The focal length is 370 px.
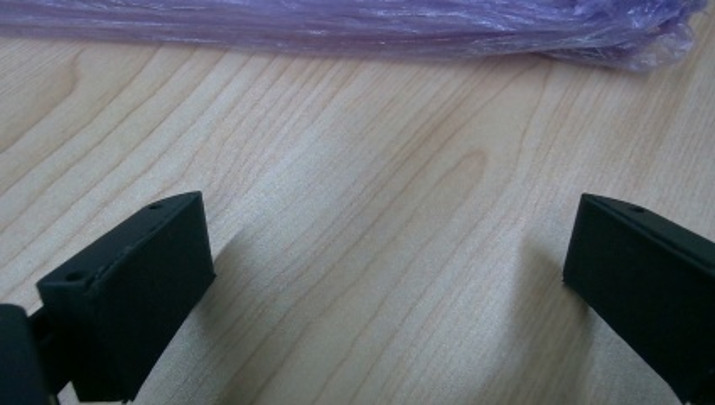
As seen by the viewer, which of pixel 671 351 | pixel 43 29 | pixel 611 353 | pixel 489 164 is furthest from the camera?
pixel 43 29

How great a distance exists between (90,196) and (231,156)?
1.64 inches

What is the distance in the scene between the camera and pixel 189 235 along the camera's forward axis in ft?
0.248

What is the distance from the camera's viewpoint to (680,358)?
61 mm

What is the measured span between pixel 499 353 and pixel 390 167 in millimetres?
57

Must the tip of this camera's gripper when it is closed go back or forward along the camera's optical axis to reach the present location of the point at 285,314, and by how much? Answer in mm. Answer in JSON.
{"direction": "back", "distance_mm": 19}

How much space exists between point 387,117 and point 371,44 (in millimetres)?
31

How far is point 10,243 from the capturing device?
10.0cm

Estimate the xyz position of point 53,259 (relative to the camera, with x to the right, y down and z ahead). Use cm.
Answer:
(-8.2, 1.5, 9.8)

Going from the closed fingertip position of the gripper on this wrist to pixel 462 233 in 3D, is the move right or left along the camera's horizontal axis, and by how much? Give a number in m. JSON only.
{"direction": "right", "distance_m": 0.019}

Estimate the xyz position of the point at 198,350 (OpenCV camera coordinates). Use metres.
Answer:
(-0.039, 0.036, 0.089)

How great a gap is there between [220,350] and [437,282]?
5.7 cm

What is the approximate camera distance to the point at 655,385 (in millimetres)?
86

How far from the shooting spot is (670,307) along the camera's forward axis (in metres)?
0.062

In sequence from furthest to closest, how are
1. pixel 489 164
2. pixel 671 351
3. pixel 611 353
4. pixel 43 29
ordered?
pixel 43 29, pixel 489 164, pixel 611 353, pixel 671 351

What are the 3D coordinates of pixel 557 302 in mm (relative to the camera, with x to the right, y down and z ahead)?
(51, 26, 93)

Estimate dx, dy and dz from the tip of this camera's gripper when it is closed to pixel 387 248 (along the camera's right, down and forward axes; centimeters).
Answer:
(-0.2, 1.0, -1.2)

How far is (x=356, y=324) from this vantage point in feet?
0.299

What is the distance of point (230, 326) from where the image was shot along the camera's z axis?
0.299 ft

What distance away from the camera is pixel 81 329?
2.10 inches

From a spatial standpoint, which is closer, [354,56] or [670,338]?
[670,338]

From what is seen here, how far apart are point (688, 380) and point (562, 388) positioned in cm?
2.9

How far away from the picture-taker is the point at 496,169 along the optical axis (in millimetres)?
109

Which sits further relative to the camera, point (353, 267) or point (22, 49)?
point (22, 49)

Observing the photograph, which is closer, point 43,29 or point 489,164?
point 489,164

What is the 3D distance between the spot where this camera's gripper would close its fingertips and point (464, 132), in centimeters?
3.4

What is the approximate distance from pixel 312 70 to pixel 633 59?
0.344 ft
